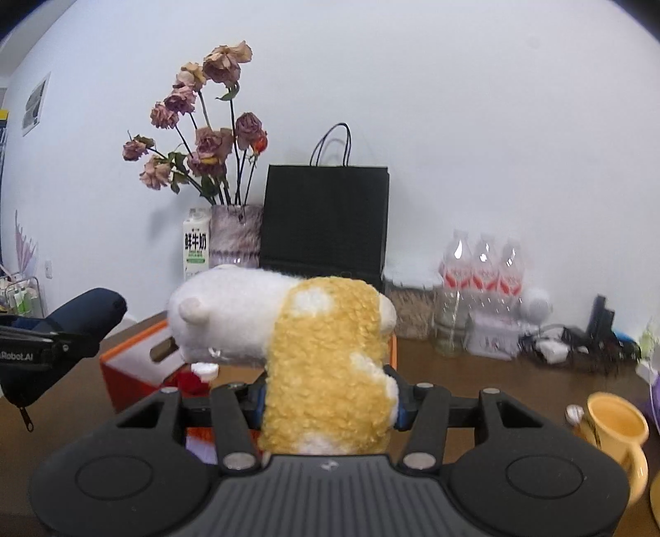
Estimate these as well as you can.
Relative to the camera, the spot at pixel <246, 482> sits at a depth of 2 inches.
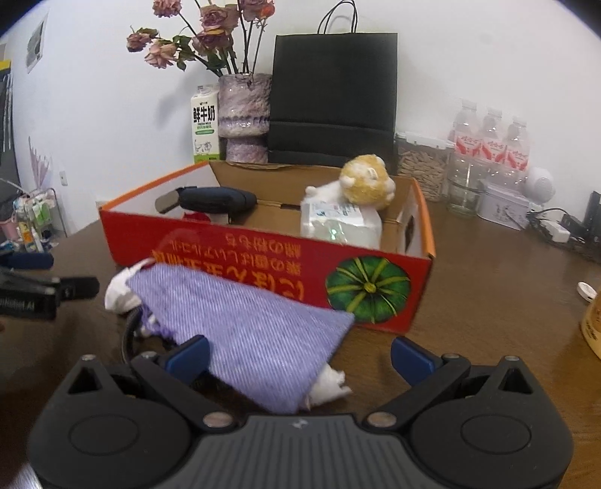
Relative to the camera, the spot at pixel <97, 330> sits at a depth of 8 inches.
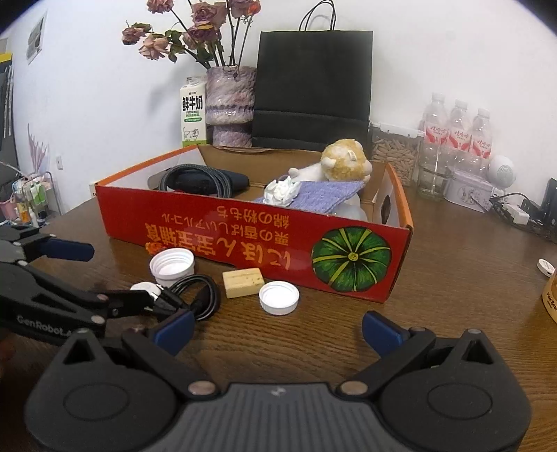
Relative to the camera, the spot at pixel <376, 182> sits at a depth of 14 inches.
